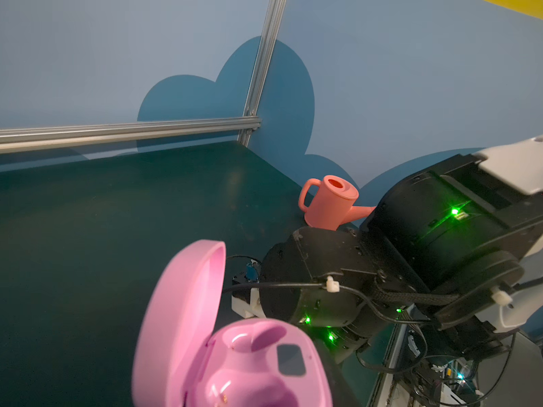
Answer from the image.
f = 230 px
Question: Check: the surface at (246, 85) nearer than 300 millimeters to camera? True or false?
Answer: false

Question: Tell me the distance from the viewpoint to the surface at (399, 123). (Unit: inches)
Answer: It's roughly 23.6 inches from the lens.

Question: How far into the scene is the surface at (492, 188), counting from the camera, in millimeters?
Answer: Its depth is about 161 millimeters.

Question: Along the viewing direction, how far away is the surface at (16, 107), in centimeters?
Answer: The surface at (16, 107) sits about 39.3 centimeters away.

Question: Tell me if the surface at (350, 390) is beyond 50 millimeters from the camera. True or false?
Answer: true

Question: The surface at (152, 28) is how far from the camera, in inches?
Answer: The surface at (152, 28) sits about 19.6 inches away.

